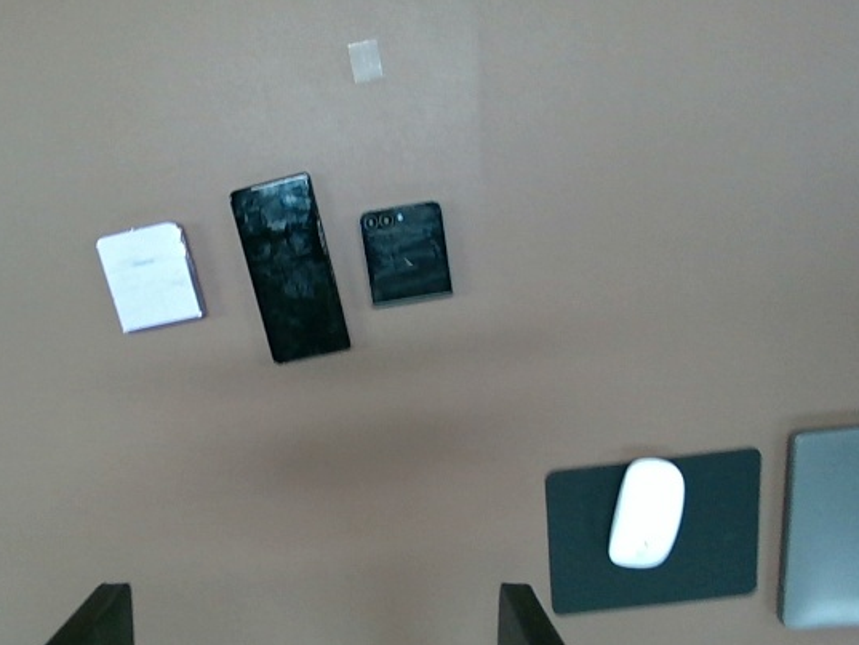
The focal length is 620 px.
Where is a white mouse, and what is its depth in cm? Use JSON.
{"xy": [647, 512], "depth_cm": 59.1}
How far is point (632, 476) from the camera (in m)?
0.588
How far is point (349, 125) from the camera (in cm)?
52.1
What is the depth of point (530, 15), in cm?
49.6
